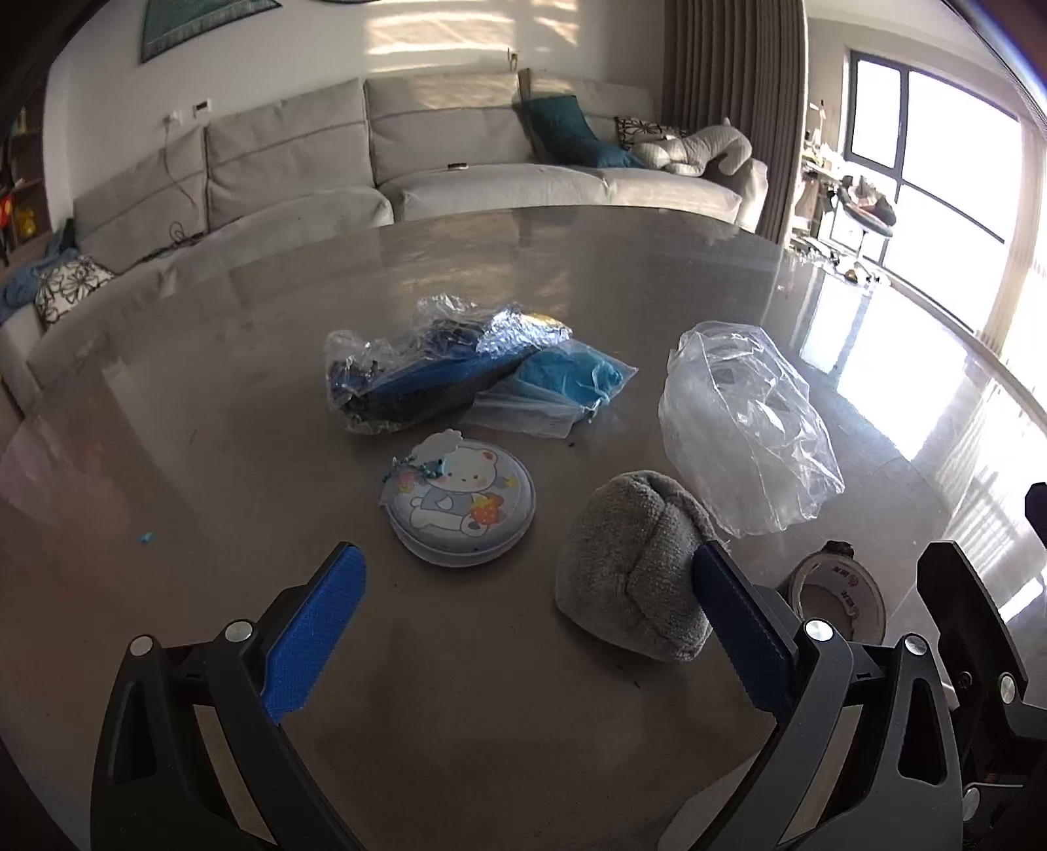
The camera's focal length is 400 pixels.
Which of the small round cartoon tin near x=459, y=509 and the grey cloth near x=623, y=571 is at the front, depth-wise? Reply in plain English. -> From the camera's viewpoint, the closer of the small round cartoon tin near x=459, y=509 and the grey cloth near x=623, y=571 is the grey cloth.
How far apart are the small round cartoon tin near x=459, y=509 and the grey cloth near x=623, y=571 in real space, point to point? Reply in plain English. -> The distance separating the small round cartoon tin near x=459, y=509 and the grey cloth near x=623, y=571 is roughly 6.1 cm.
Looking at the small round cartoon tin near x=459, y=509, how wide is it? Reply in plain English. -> The small round cartoon tin near x=459, y=509 measures 5.4 cm across.
